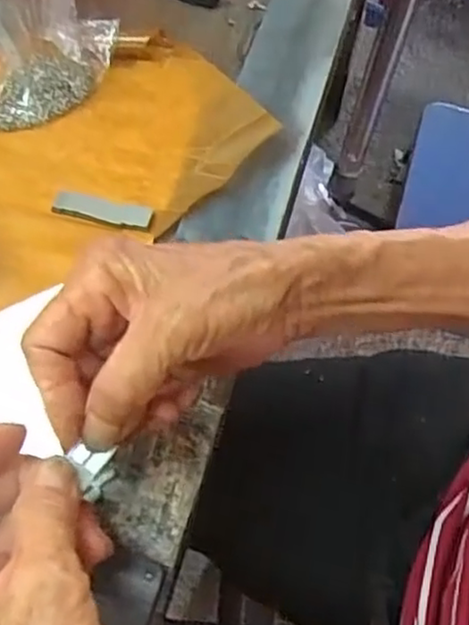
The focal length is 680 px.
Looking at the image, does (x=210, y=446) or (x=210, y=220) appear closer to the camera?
(x=210, y=446)

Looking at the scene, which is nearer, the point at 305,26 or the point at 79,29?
the point at 79,29

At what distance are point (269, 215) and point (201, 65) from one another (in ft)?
0.341

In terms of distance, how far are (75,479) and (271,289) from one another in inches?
3.74

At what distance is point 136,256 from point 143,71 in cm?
20.4

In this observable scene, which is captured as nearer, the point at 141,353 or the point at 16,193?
the point at 141,353

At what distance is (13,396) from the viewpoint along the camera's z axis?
0.979 ft

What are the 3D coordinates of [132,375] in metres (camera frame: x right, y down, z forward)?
(-0.035, 0.020, 0.235)

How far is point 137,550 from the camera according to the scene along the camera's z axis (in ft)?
0.928

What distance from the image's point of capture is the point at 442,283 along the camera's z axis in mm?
296

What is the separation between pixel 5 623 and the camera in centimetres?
18.8

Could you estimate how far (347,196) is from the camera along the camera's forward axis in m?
1.149

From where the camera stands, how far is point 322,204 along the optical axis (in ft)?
3.794

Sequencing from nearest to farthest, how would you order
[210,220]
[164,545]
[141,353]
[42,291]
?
[141,353], [164,545], [42,291], [210,220]

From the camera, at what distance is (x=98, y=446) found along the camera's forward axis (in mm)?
253

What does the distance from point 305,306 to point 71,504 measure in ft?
0.365

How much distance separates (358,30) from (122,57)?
0.956 metres

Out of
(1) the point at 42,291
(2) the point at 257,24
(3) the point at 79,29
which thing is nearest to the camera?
(1) the point at 42,291

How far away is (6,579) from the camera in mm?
200

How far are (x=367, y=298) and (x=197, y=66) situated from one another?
0.189m

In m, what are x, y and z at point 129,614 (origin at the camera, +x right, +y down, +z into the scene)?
(-0.038, 0.107, 0.263)

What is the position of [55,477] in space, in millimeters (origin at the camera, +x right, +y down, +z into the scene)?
(-61, 55, 240)

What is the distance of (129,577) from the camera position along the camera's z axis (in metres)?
0.268
